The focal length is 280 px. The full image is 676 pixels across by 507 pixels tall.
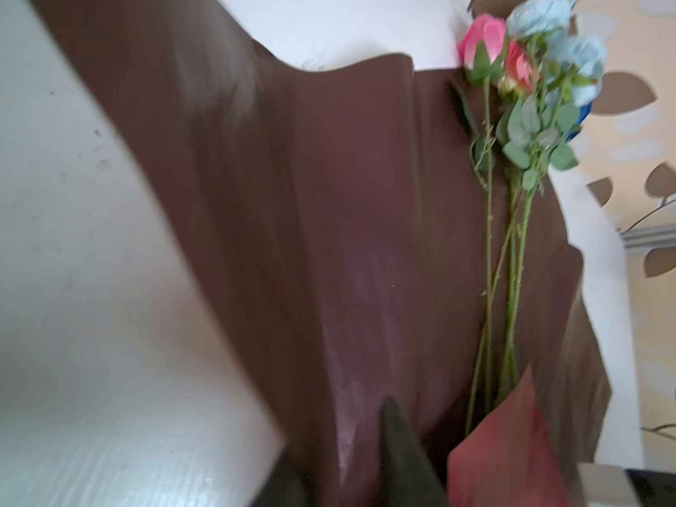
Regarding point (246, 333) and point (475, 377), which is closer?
point (246, 333)

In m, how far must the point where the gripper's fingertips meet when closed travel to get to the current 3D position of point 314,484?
0.03

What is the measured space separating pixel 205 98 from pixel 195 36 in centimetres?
3.5

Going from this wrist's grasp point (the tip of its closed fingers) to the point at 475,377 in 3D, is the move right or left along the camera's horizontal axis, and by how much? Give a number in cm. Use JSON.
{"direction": "right", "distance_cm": 12.4}

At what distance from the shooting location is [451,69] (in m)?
0.32

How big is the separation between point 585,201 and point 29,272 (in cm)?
74.0

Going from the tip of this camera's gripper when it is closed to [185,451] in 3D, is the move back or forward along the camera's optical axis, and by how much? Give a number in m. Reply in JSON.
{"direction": "forward", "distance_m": 0.042}

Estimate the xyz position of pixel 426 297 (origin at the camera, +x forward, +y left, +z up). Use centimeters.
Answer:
(23.5, -7.5, -3.5)

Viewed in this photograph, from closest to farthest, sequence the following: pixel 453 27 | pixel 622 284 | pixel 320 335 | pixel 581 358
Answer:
pixel 320 335 → pixel 453 27 → pixel 581 358 → pixel 622 284

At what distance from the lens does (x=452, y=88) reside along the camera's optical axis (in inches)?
12.33

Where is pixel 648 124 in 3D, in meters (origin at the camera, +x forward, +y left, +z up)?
(0.439, -0.513, 0.199)

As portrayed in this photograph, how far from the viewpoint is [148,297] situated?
5.41 inches

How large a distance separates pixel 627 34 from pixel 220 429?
1.985 ft

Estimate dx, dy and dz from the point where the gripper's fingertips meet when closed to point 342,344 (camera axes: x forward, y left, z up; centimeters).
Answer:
(8.9, 0.0, -0.4)

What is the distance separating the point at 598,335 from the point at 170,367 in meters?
0.62

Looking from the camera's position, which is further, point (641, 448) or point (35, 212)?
point (641, 448)

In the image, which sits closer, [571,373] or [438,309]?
[438,309]

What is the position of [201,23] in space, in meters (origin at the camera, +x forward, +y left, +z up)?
(0.168, 0.079, 0.126)

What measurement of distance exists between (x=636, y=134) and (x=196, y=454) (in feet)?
2.35

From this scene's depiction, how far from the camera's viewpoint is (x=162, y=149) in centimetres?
14.8

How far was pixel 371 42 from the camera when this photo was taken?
253mm

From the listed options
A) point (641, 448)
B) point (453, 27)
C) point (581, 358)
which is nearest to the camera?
point (453, 27)

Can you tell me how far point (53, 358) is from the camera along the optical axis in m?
0.12

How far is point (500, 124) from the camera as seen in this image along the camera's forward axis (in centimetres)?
33.0

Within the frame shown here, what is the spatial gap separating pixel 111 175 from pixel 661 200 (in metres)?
0.89

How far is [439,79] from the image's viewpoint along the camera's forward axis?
0.30 m

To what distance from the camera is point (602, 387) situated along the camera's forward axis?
17.01 inches
